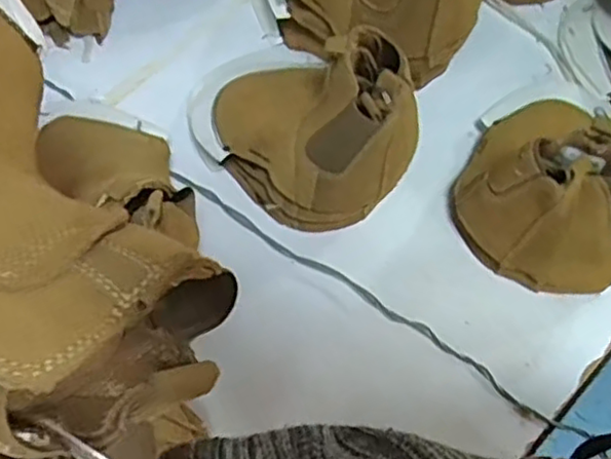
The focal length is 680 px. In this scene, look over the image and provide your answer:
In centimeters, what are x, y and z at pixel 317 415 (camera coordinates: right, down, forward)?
(1.1, 17.5, 63.7)

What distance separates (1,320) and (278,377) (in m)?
0.492

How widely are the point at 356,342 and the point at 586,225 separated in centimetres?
23.2

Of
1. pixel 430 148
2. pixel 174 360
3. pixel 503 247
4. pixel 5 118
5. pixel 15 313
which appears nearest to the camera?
pixel 15 313

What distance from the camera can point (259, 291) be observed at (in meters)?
0.689

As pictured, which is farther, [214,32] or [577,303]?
[214,32]

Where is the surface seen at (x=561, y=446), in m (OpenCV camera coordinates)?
(0.239, 0.203, 0.648)

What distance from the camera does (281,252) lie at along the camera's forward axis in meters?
0.714

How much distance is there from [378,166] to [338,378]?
0.203 meters

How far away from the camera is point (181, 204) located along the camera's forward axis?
575mm

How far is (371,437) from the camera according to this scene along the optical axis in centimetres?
19.1

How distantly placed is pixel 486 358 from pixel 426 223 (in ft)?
0.523

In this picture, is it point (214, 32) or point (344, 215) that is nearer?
point (344, 215)

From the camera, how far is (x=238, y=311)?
2.223ft

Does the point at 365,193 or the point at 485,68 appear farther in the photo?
the point at 485,68

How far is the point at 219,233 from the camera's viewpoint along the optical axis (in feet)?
2.352

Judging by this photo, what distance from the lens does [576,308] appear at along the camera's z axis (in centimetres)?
70.7

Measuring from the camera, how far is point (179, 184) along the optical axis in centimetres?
73.6

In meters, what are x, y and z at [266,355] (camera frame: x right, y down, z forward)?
(-0.038, 0.123, 0.662)

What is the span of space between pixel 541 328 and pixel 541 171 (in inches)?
7.04

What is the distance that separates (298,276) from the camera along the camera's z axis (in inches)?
27.52

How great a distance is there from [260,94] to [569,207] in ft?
1.029

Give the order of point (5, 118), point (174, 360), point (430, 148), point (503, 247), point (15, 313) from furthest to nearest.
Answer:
point (430, 148) → point (503, 247) → point (5, 118) → point (174, 360) → point (15, 313)
